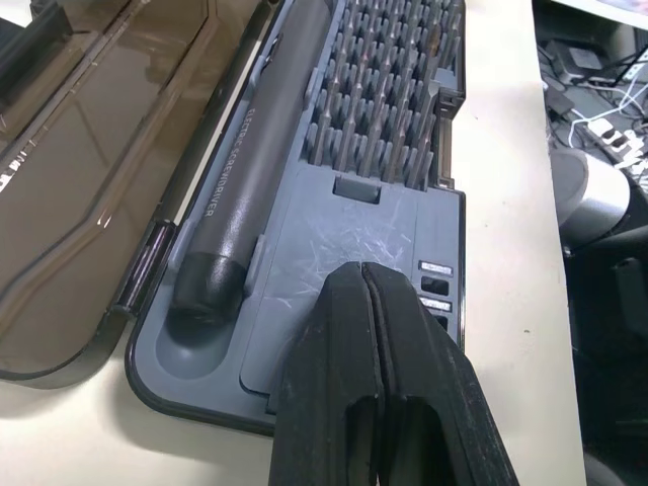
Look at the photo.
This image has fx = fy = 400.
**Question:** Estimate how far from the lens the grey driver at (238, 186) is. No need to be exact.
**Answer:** 11 centimeters

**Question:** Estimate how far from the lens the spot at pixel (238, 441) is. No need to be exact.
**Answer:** 9 centimeters

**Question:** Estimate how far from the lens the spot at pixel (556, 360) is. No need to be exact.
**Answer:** 12 centimeters

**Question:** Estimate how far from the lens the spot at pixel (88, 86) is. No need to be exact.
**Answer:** 14 centimeters

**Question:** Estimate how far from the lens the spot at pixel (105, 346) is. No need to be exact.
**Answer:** 10 centimeters

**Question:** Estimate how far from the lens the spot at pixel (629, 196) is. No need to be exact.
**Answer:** 29 centimeters

